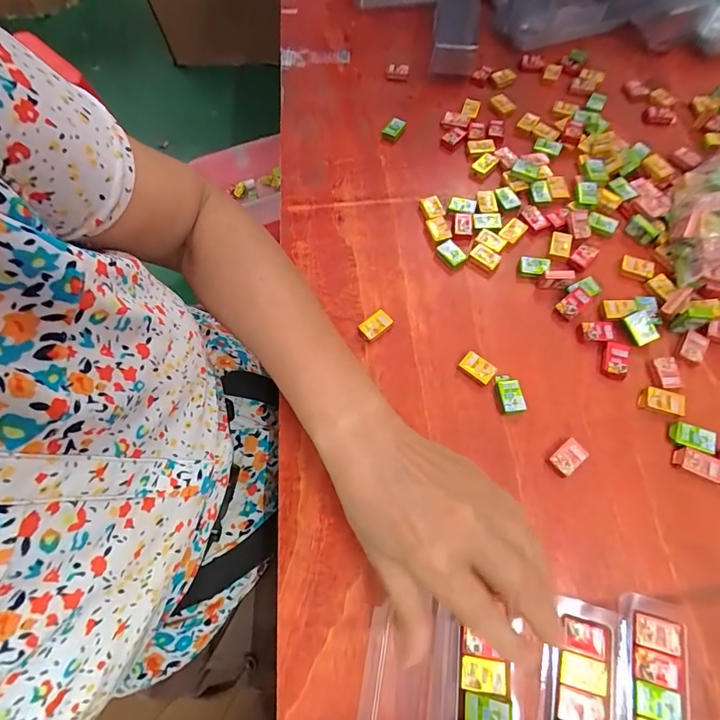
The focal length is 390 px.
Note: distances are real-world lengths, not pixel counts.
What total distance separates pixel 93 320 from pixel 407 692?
0.886 ft

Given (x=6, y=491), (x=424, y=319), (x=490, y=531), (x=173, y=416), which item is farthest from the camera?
(x=424, y=319)

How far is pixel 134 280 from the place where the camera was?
21.3 cm

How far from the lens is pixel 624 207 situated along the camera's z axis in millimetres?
357

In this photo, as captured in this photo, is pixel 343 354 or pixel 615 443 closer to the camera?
pixel 343 354

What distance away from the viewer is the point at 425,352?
31.9 centimetres

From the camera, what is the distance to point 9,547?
0.159 m

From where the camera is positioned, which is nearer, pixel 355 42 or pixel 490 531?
pixel 490 531

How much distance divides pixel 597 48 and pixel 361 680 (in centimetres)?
65.8

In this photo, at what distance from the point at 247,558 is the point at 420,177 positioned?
0.380 meters

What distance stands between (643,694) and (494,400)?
0.187 m

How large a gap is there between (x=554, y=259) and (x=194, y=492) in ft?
1.092

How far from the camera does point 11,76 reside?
0.164 metres

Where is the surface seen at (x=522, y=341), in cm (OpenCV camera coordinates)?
(13.3, -1.5, 32.2)

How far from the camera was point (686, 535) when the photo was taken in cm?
26.2

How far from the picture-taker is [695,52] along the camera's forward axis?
0.447m

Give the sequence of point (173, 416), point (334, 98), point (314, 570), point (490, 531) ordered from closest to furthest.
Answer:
point (490, 531)
point (173, 416)
point (314, 570)
point (334, 98)

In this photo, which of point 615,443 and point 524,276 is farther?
point 524,276

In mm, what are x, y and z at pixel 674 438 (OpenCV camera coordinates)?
(225, 56, 281)

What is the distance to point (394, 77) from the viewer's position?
44.2 cm

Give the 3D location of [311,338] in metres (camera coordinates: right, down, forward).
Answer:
(-0.030, -0.014, 0.248)

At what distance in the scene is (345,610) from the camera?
252 millimetres

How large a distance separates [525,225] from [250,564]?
0.373 metres
